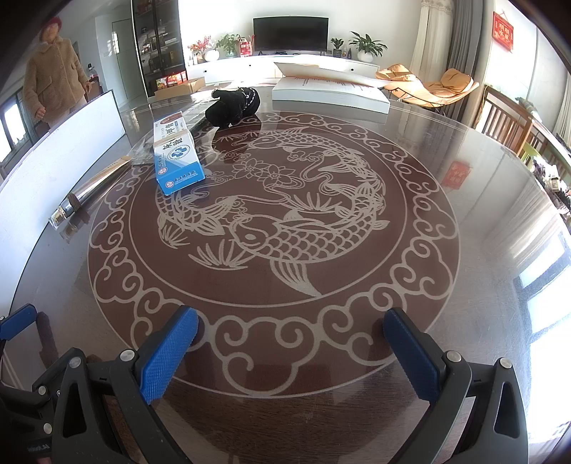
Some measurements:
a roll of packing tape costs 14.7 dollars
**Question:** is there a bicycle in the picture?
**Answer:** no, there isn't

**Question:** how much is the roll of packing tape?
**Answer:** the roll of packing tape costs 14.7 dollars.

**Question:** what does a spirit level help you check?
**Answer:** it helps you check whether a surface is level or plumb.

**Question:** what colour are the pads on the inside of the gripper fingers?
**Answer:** the pads are blue.

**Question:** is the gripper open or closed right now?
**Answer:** the gripper is open.

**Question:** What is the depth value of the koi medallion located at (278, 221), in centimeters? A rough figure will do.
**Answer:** 16

